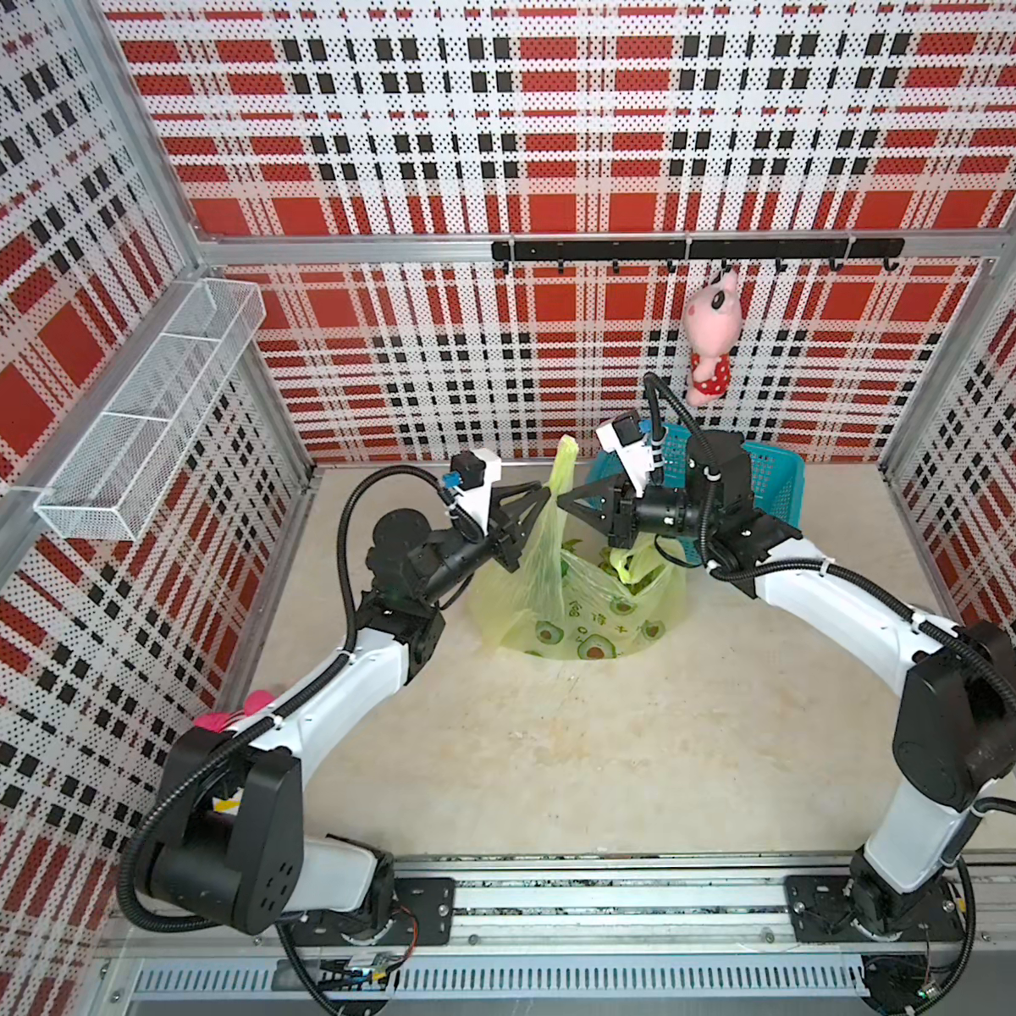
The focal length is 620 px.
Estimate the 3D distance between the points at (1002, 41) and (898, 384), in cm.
51.3
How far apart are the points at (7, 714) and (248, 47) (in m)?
0.791
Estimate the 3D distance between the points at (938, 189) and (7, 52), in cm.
111.7
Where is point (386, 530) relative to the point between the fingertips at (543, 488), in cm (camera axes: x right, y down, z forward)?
-15.0, 5.0, -14.0
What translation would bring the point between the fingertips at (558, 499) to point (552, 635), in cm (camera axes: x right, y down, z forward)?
-1.1, 18.9, 12.7
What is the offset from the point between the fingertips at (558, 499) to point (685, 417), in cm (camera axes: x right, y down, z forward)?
12.3, -7.0, -18.1
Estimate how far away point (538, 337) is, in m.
1.068
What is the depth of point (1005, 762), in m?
0.485
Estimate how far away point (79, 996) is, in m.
0.703
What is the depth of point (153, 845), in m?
0.431
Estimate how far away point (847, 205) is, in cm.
88.8
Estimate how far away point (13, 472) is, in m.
0.631
